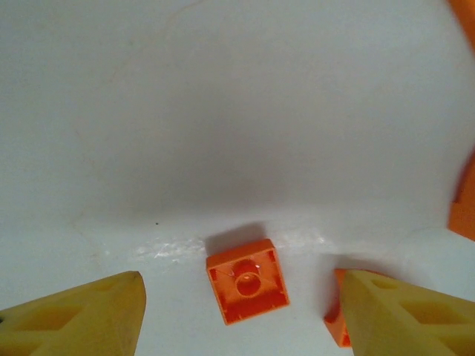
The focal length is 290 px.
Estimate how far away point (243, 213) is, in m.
0.14
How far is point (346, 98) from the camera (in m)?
0.13
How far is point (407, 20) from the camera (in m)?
0.13
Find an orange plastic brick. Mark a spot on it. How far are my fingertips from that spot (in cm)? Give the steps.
Where the fingertips would meet: at (242, 286), depth ≈ 9.4 cm
Orange plastic brick: at (245, 274), depth ≈ 13.1 cm
Ahead = object depth - fingertip depth = 13.1 - 9.4 = 3.7 cm
Right of the fingertips ≈ 0.2 cm
Down from the fingertips ≈ 0.9 cm
Straight-line distance = sqrt(ahead^2 + right^2 + down^2) = sqrt(3.7^2 + 0.2^2 + 0.9^2) = 3.8 cm
